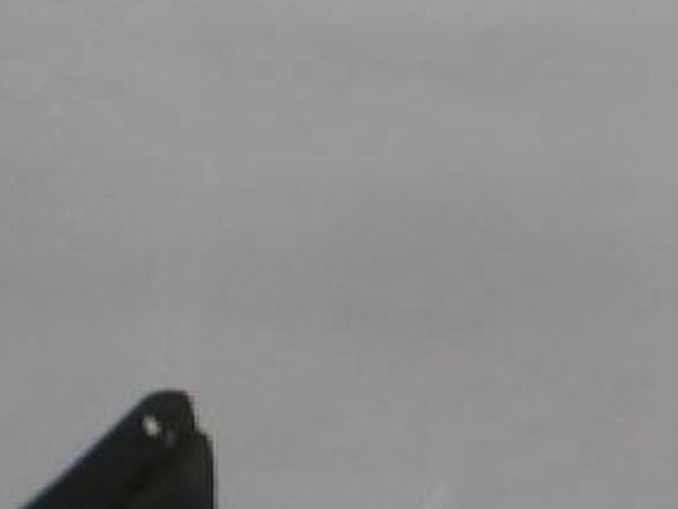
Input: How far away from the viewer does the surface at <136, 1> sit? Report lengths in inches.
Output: Roughly 15.2 inches.
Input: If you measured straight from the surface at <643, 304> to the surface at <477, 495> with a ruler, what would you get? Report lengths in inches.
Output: 3.6 inches or so.
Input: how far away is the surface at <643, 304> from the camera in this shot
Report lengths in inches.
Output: I'd estimate 15.2 inches.
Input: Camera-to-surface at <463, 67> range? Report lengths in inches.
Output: That's 14.7 inches.
